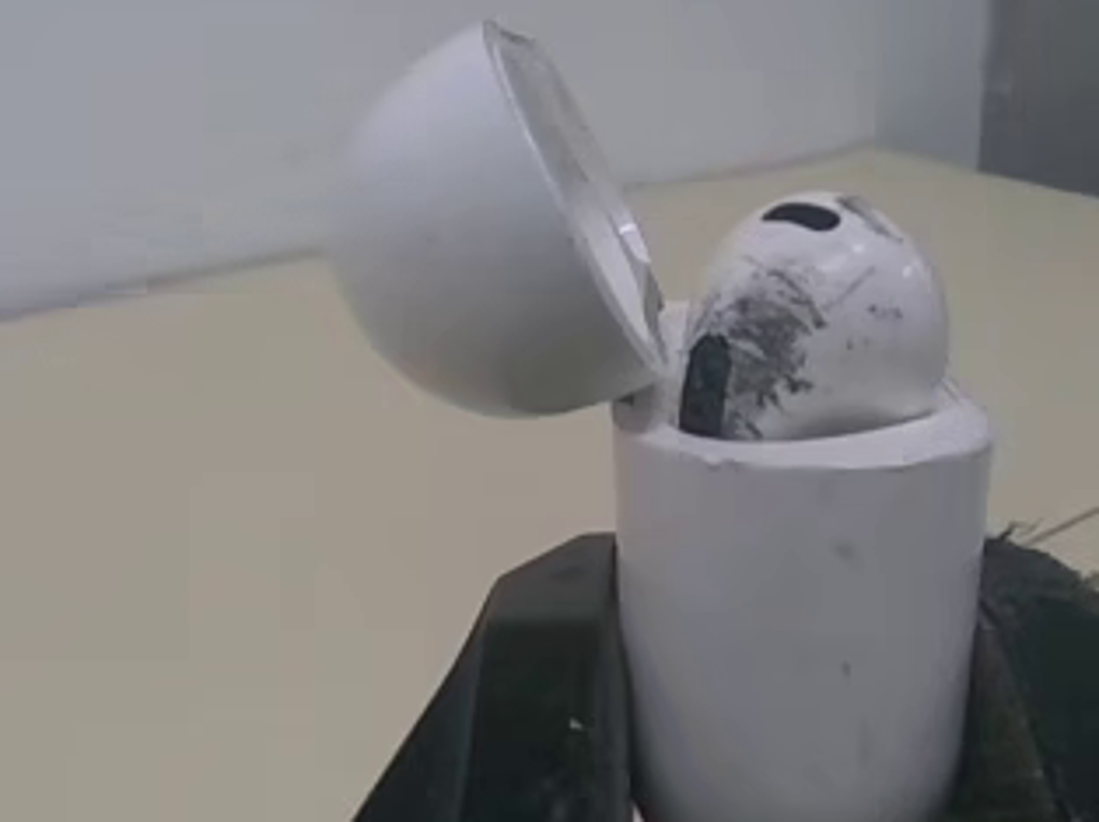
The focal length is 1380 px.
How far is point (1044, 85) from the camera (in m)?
0.842
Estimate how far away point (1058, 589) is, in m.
0.079
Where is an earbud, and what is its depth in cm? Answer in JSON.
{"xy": [817, 320], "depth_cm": 7.1}
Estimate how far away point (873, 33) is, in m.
0.820
